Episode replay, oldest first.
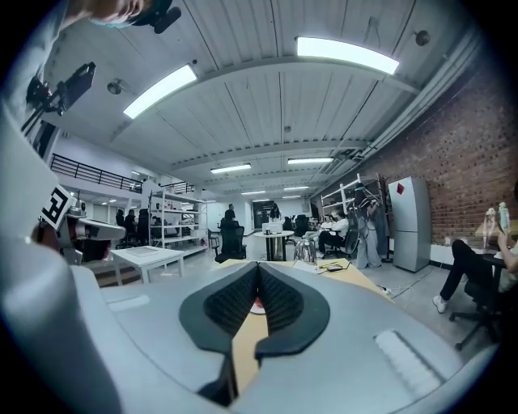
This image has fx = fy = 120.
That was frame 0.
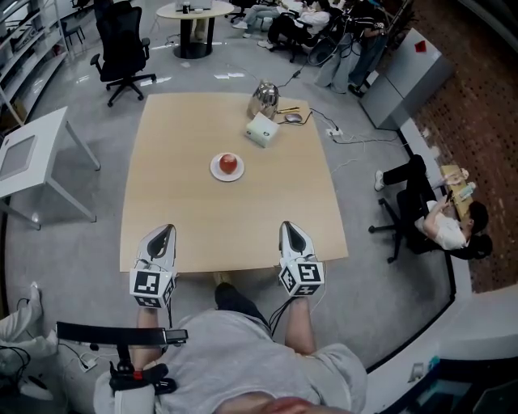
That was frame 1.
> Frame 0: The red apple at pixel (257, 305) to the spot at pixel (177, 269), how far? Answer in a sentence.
My estimate is 283 centimeters.
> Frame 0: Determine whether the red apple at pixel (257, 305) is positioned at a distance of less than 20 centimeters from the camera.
no
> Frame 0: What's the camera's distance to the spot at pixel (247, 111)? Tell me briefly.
176 centimeters, roughly.
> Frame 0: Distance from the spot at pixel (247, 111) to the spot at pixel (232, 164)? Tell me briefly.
About 199 centimeters.
